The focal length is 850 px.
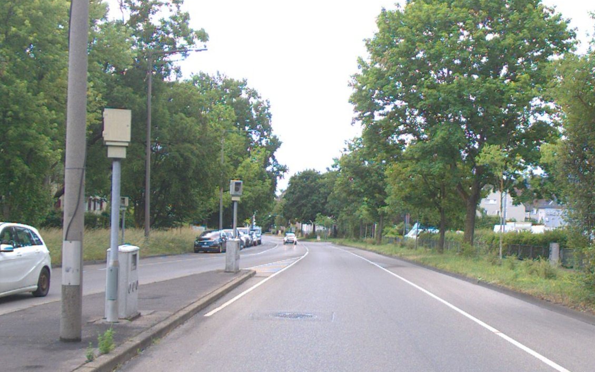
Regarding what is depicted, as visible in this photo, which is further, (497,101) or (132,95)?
(132,95)

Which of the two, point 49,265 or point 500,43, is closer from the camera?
point 49,265

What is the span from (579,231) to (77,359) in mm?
12297

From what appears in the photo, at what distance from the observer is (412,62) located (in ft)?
133

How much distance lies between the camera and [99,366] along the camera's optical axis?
8.55 meters

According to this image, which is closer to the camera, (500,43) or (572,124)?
(572,124)

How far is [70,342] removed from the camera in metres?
10.1

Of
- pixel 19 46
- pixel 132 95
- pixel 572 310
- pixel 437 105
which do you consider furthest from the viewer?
pixel 132 95

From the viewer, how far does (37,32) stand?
35.9m

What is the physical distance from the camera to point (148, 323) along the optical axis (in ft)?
40.5

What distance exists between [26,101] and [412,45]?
56.7 feet

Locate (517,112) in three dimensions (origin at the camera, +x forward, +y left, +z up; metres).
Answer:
(38.82, -10.15, 3.24)

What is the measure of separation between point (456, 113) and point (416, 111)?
4959mm

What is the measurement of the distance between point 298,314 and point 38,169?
85.8ft

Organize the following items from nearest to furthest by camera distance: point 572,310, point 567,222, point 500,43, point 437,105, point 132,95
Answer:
point 572,310 → point 567,222 → point 500,43 → point 437,105 → point 132,95

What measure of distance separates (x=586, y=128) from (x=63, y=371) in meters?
11.3

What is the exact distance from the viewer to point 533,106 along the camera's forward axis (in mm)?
38461

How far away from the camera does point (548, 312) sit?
16.3 m

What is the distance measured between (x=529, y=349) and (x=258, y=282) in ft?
43.0

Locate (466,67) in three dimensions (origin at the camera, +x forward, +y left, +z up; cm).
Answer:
(3863, -772, 516)

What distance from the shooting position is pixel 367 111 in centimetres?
4499

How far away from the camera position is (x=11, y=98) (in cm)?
3397

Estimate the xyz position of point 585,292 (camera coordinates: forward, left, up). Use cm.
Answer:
(1689, -587, -206)
